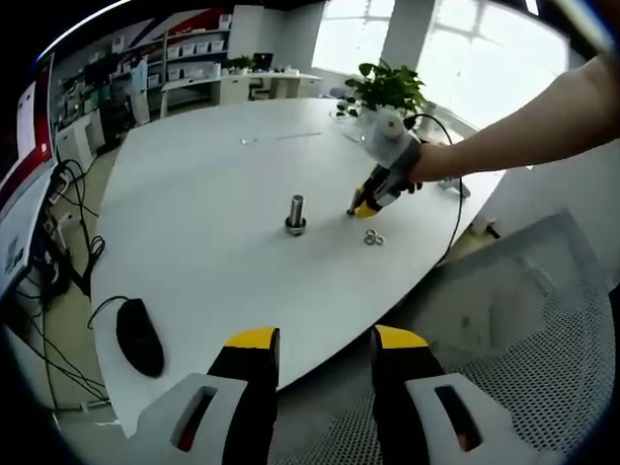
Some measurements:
**Question:** How far is the point at (223, 159) beyond the point at (305, 377) as seen from the camera in centimeters? No need to be exact.
**Answer:** 30 centimeters

**Question:** How far is the point at (470, 182) beyond the point at (330, 357) as seen from the camera in centimeters? No need to be exact.
**Answer:** 47 centimeters

**Question:** How far is the point at (227, 172) beyond the point at (486, 274) as seen from the camera in centimeters? No need to be exact.
**Answer:** 23 centimeters

**Question:** Tell me how far into the scene the point at (467, 133) sits, measured from the camera. I need it in centimeters. No need to be exact.
**Answer:** 184 centimeters

